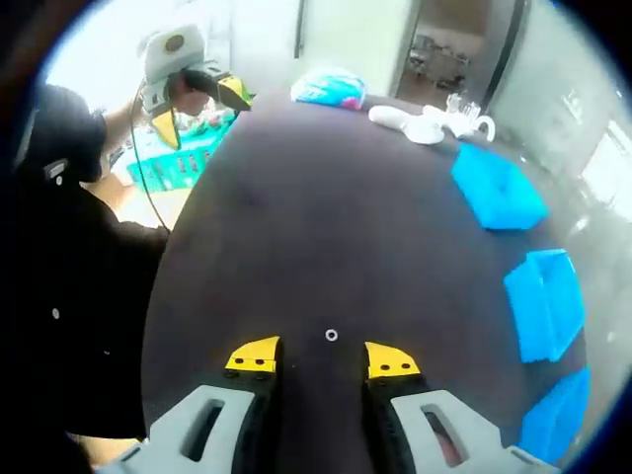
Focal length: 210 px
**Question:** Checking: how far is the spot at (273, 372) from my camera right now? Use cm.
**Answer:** The camera is 7.0 cm from the spot at (273, 372).

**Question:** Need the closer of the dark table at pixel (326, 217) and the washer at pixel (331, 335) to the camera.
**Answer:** Should be the washer.

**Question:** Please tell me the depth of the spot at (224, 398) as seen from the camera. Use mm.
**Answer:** It's 48 mm away.

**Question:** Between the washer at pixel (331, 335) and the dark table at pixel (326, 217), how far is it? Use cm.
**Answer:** Estimated: 10.6 cm.

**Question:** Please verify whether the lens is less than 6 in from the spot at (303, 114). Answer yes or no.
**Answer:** no

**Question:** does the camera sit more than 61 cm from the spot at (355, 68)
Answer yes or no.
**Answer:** yes

